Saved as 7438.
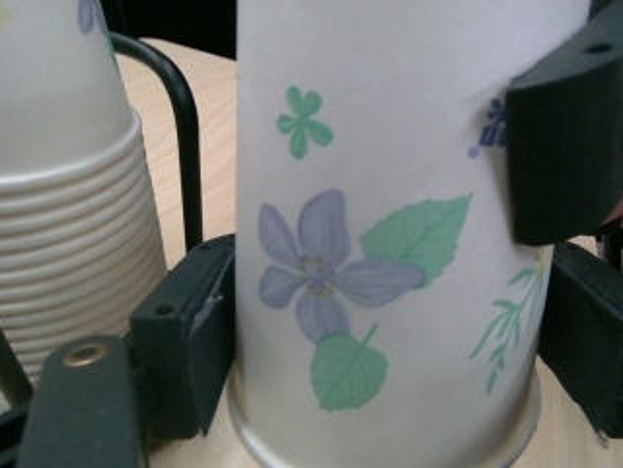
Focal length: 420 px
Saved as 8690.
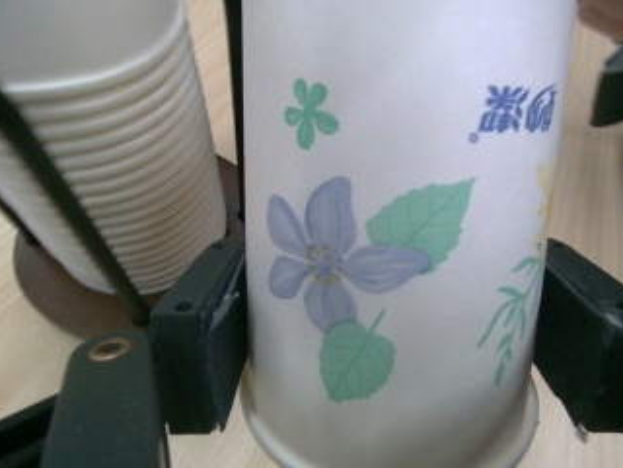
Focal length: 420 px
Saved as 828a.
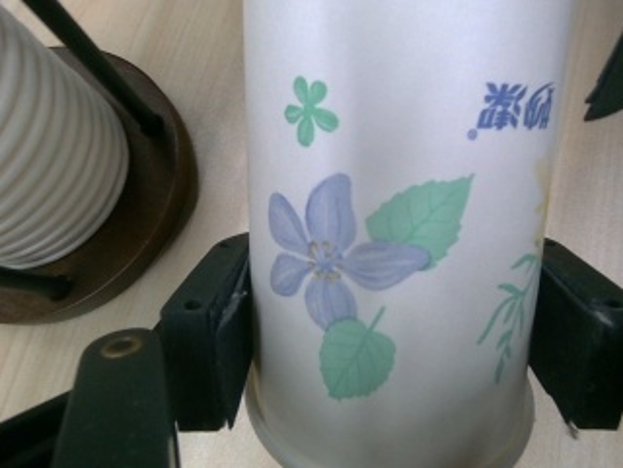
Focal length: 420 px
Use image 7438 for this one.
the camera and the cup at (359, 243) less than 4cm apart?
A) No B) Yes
A
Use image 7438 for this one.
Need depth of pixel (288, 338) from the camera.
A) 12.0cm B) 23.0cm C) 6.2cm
C
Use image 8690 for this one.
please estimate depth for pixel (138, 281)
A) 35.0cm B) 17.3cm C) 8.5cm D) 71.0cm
B
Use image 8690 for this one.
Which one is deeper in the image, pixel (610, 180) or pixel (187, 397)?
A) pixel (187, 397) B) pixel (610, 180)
B
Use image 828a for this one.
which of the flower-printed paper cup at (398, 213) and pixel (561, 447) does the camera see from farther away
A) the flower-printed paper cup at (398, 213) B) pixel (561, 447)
B
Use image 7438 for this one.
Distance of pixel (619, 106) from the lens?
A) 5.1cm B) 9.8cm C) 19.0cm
A
